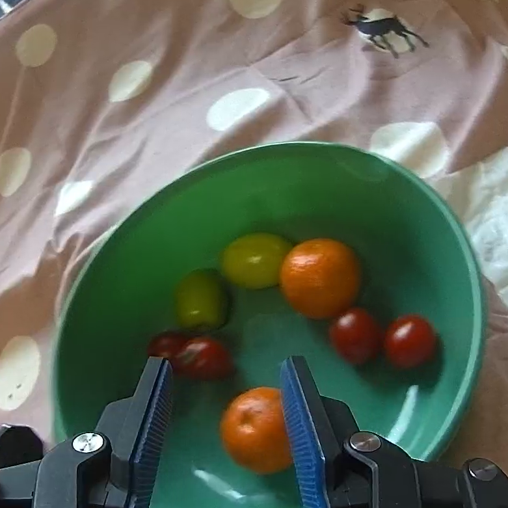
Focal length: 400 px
Please say whether the cloth @ (207, 39) appears left or right of the orange @ (320, 277) in the photo.
(a) right
(b) left
b

quick one: in the image, would the yellow-green fruit @ (251, 262) go down or up to get to the cloth @ (207, 39)?
(a) up
(b) down
a

is a 3 cm opening between the fingers too small for the orange @ (320, 277)?
(a) No
(b) Yes
b

To end up at the cloth @ (207, 39), should the green bowl @ (298, 192) be nudged left or right?
(a) right
(b) left
b

